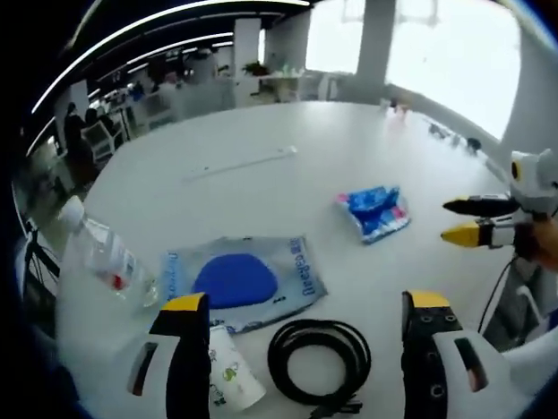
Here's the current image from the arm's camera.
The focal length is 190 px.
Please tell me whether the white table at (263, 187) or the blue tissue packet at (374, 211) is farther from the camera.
the white table
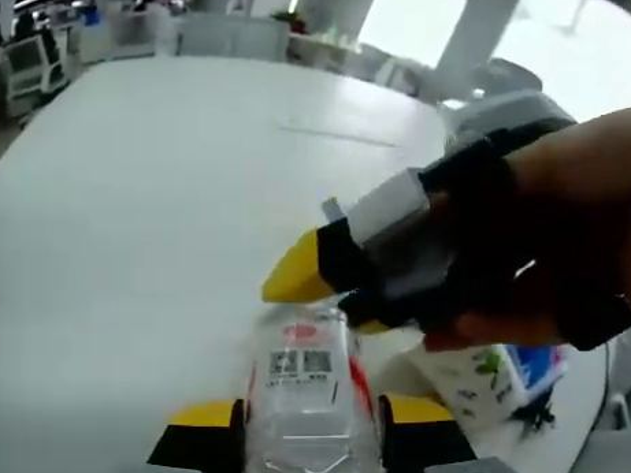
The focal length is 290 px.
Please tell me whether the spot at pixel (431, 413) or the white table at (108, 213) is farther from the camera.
the white table at (108, 213)
